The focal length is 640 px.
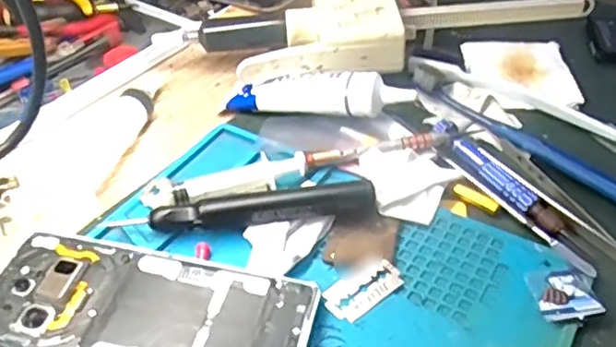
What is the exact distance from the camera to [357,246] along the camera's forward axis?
35.0 cm

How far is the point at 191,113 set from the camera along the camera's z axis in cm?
45.9

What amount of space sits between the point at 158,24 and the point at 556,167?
1.118 feet

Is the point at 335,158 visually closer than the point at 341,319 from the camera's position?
No

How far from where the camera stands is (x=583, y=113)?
431mm

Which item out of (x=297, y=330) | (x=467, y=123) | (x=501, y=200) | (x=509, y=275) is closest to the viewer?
(x=297, y=330)

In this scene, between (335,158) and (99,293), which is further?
(335,158)

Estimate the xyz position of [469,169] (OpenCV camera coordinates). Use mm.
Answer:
(100, -3, 396)

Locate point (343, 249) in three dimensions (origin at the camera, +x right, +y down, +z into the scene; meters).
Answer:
(0.019, 0.042, 0.350)

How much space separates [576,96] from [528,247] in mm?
157

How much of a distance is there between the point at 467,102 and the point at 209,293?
0.764ft

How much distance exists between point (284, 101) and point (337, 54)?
5.1cm

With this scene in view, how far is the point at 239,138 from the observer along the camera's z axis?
0.42m

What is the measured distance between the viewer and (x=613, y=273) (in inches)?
13.10

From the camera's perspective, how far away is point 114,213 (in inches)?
14.52

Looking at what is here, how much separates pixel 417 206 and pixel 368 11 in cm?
16.6

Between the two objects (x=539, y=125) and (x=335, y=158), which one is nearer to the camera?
(x=335, y=158)

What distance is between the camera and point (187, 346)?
29.5 cm

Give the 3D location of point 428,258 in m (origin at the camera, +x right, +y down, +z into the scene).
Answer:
(0.065, 0.046, 0.346)

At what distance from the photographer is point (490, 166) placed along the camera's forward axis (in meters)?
0.39

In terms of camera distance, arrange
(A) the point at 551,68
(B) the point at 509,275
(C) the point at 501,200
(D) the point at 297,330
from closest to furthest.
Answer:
(D) the point at 297,330
(B) the point at 509,275
(C) the point at 501,200
(A) the point at 551,68

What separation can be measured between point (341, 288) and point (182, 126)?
0.600 feet

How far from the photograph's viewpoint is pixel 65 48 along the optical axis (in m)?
0.51
